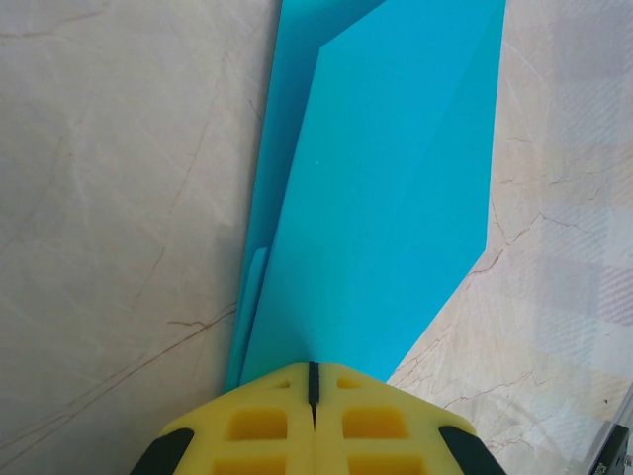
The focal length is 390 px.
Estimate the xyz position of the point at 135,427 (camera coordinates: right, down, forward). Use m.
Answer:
(-0.032, 0.034, 0.069)

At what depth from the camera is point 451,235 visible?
0.420ft

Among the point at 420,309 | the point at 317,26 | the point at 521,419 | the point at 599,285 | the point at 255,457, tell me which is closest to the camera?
the point at 255,457

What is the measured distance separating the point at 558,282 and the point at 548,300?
1.4cm

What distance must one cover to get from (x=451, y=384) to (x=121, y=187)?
0.135m

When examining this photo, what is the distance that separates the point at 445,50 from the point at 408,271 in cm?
6.5

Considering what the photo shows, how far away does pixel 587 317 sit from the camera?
10.51 inches

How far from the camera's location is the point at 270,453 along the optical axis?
0.056 meters

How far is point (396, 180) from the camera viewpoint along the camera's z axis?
104 millimetres

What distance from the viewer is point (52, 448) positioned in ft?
0.199

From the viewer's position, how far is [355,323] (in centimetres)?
10.2

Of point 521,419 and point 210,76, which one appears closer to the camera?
point 210,76

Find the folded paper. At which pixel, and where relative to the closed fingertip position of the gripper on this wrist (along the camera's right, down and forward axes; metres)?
(386, 198), offset (0.019, -0.046, 0.010)

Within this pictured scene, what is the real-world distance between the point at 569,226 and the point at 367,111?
179mm

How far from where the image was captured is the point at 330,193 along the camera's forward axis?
89mm

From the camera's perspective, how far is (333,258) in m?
0.093

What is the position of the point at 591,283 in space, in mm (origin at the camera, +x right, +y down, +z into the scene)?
(192, 31, 263)

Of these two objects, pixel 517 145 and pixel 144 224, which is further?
pixel 517 145
